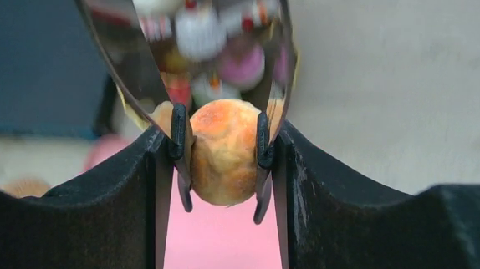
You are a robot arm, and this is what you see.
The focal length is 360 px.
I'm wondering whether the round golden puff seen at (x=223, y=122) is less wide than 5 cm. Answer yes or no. yes
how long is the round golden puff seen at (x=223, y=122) It's about 3.7 cm long.
